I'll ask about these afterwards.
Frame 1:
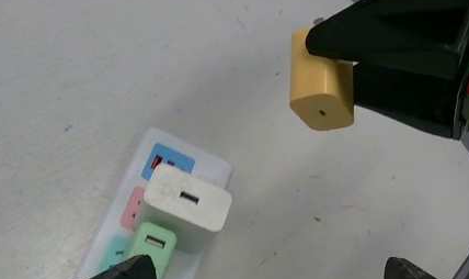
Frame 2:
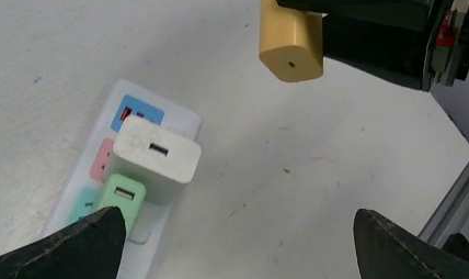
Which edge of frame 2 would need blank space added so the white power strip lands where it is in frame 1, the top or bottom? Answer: top
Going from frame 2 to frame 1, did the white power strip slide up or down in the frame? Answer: down
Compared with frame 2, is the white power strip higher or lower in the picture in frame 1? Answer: lower
